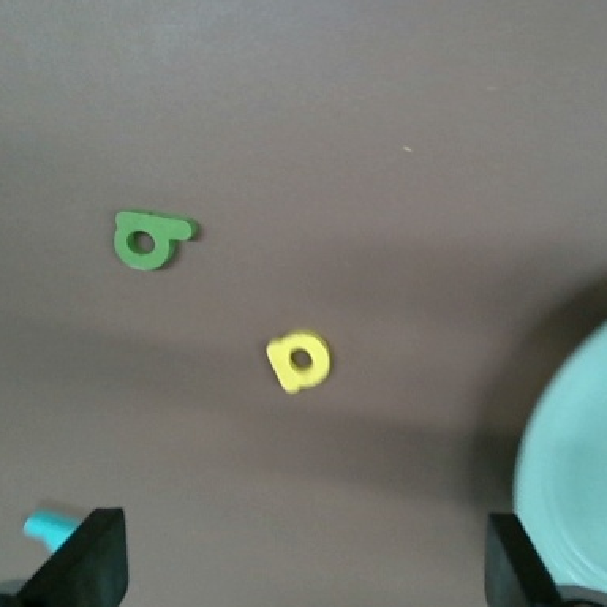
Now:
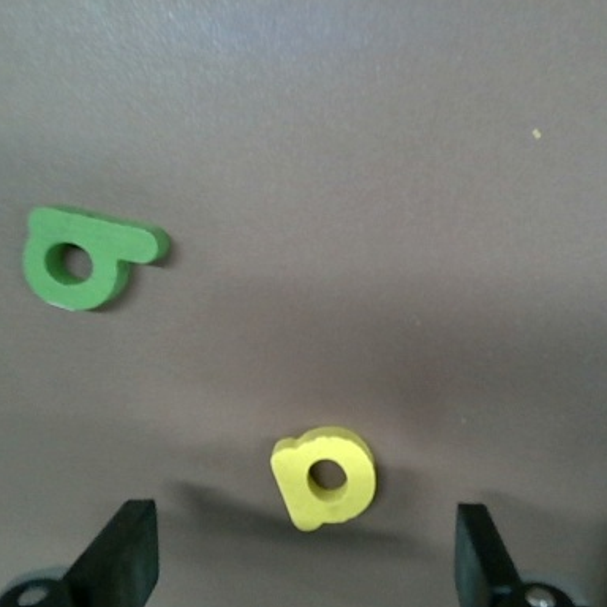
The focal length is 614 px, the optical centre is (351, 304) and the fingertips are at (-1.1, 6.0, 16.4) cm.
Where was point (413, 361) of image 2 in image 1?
[352, 286]
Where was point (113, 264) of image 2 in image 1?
[166, 242]
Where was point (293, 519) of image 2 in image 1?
[283, 386]
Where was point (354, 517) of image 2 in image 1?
[319, 384]
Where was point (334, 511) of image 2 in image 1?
[307, 380]
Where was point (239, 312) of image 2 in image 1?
[242, 265]
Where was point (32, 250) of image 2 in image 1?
[119, 236]
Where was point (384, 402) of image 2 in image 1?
[333, 312]
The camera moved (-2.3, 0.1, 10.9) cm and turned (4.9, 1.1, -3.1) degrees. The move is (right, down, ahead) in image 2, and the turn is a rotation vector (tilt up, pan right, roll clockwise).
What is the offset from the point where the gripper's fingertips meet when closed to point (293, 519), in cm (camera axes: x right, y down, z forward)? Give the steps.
Match in image 1: (283, 386)
Lens distortion: small
Corrected for the turn = (283, 386) rotated by (-4.9, -1.1, 3.1) degrees = (264, 436)
Shift in y = 436 - 519 = -83 px
Pixels from centre = 436 - 304 = 132 px
Depth = (focal length * move down - pixels from centre * move ahead) / shift = (614 * 0.1 - 132 * 10.9) / (-83) = (61.4 - 1438.8) / (-83) = -1377.4 / (-83) = 16.6 cm
Right of the camera = (x - centre x) * depth / focal length = (293 - 351) * 16.6 / 614 = -1.6 cm
Down from the camera = (y - centre y) * depth / focal length = (519 - 304) * 16.6 / 614 = 5.8 cm
Offset = (right, down, depth) - fingertips = (-1.6, 5.8, 16.6) - (-1.1, 6.0, 16.4) = (-0.5, -0.2, 0.2) cm
Between the fingers? yes
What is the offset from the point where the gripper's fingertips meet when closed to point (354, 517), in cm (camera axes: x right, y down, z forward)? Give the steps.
Match in image 1: (319, 384)
Lens distortion: small
Corrected for the turn = (319, 384) rotated by (-4.9, -1.1, 3.1) degrees = (301, 436)
Shift in y = 436 - 517 = -81 px
Pixels from centre = 436 - 304 = 132 px
Depth = (focal length * move down - pixels from centre * move ahead) / shift = (614 * 0.1 - 132 * 10.9) / (-81) = (61.4 - 1438.8) / (-81) = -1377.4 / (-81) = 17.0 cm
Right of the camera = (x - centre x) * depth / focal length = (354 - 351) * 17.0 / 614 = 0.1 cm
Down from the camera = (y - centre y) * depth / focal length = (517 - 304) * 17.0 / 614 = 5.9 cm
Offset = (right, down, depth) - fingertips = (0.1, 5.9, 17.0) - (-1.1, 6.0, 16.4) = (1.2, -0.1, 0.6) cm
Between the fingers? maybe
